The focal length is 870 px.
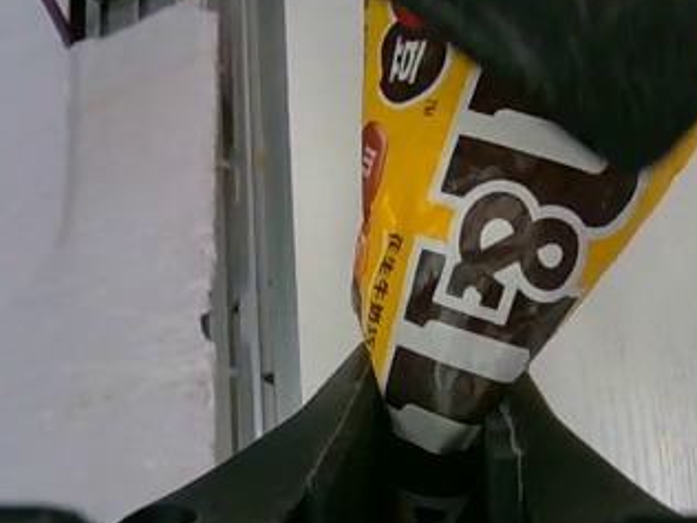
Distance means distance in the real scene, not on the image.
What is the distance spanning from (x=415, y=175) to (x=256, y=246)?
279mm

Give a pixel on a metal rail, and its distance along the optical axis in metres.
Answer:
[245,166], 0.400 metres

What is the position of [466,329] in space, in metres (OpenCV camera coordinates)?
(0.015, 0.009, 0.109)

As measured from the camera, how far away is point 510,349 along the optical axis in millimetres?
111

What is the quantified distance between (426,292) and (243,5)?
0.339m

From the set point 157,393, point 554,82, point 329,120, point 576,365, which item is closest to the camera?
point 554,82

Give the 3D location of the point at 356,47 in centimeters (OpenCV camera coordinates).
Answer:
(0.4, -9.0, 36.7)

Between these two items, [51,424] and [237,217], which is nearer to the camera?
[237,217]

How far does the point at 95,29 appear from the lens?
0.486m

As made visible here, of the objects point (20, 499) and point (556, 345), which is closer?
point (556, 345)

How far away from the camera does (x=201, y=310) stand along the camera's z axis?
1.268ft

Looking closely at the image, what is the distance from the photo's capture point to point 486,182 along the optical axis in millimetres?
103

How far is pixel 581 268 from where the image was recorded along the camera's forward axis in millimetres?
106

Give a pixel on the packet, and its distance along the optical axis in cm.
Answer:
[499, 232], 10.4 cm

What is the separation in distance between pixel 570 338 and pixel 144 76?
26.9 centimetres

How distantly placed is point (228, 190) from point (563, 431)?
31.6cm

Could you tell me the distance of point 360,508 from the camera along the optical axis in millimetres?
103

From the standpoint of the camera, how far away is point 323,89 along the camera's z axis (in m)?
0.374

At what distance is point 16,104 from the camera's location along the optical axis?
525 millimetres
